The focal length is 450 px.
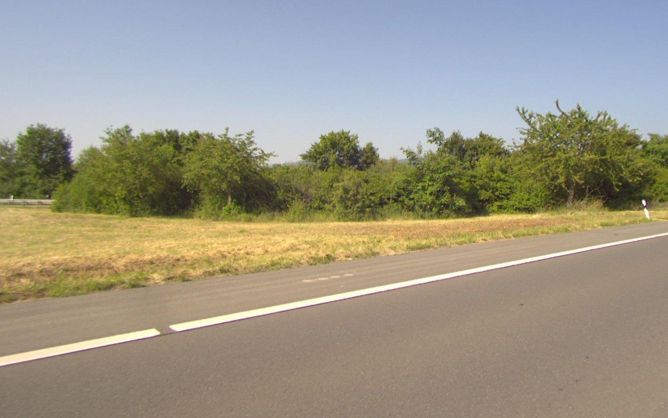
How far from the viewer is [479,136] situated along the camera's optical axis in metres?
58.9

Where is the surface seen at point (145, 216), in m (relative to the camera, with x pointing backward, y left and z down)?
(-36.05, 14.47, 0.48)

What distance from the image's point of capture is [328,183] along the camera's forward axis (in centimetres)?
3552

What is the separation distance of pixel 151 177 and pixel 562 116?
31.1 meters

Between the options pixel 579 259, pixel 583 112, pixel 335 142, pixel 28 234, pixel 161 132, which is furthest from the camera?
pixel 161 132

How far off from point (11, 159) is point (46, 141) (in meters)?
7.88

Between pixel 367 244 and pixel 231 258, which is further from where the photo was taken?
pixel 367 244

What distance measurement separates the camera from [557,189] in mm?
38378

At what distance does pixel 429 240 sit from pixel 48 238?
16428 mm

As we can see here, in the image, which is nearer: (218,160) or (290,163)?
(218,160)

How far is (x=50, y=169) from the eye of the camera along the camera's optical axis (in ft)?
224

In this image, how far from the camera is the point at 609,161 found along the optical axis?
33.4 metres

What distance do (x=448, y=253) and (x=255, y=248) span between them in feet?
16.2

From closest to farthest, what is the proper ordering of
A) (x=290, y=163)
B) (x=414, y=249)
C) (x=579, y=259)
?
1. (x=579, y=259)
2. (x=414, y=249)
3. (x=290, y=163)

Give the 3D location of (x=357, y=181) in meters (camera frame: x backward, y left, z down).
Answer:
(-32.74, -1.69, -1.91)

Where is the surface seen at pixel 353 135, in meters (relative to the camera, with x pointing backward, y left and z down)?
(-57.24, -2.60, -9.07)

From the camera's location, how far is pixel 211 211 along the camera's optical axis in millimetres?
33434

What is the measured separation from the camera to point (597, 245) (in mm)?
11411

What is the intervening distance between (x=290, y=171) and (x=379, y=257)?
3060 cm

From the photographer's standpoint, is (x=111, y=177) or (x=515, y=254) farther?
(x=111, y=177)

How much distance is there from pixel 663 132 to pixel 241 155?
141ft

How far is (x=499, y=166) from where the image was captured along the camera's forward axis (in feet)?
132

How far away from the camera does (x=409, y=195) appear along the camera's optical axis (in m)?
36.0
